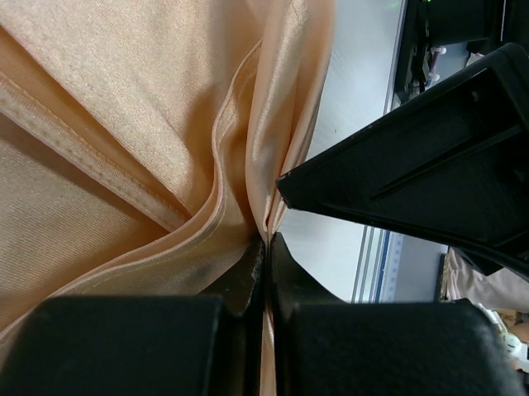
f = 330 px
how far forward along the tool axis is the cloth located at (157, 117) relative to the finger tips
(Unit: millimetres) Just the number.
7
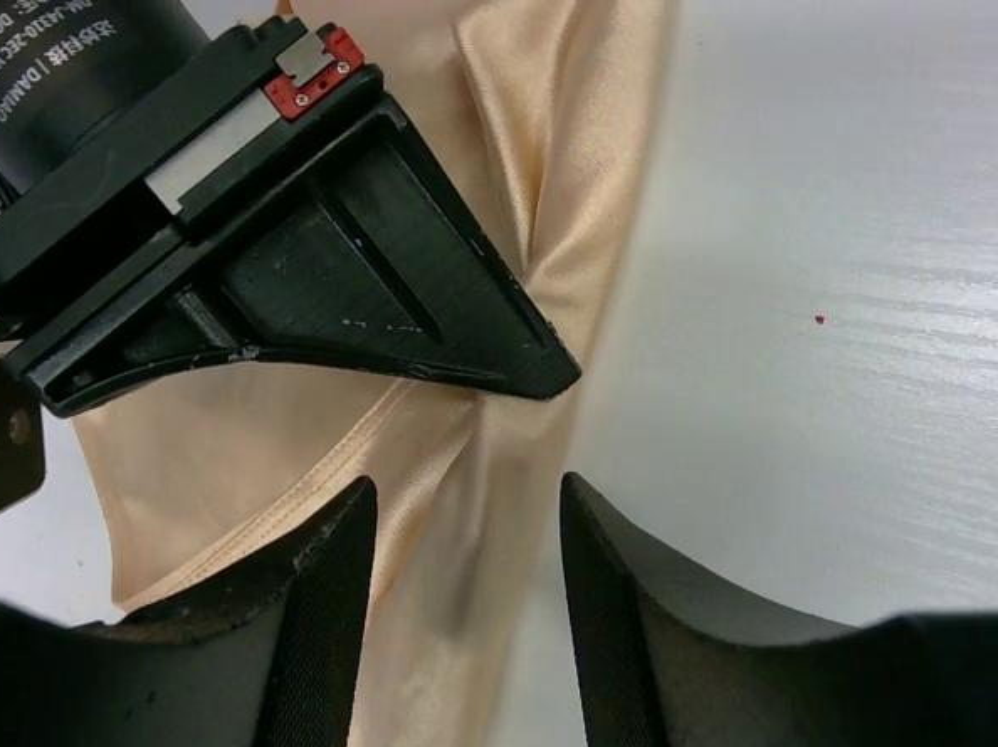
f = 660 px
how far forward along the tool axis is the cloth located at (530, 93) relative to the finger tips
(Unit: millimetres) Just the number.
114
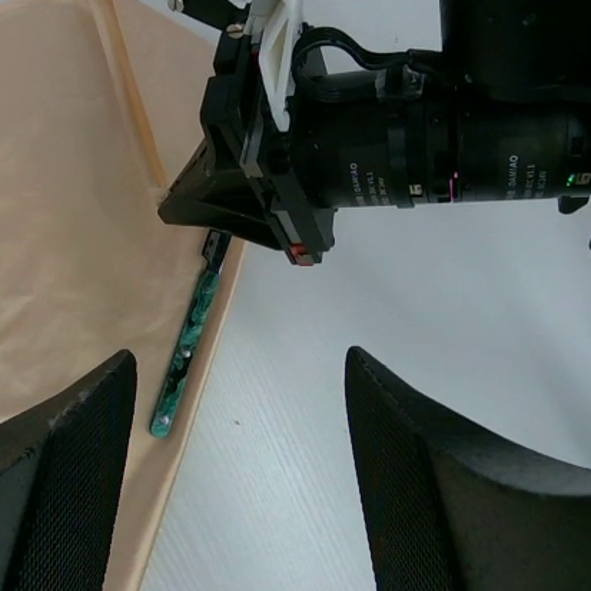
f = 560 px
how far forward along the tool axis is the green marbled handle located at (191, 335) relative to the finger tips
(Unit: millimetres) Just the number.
131
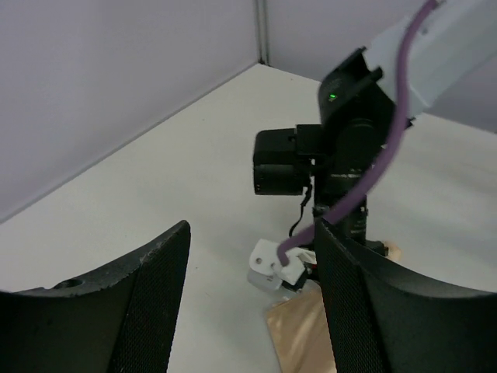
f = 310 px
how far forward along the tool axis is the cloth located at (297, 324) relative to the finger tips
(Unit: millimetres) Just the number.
30
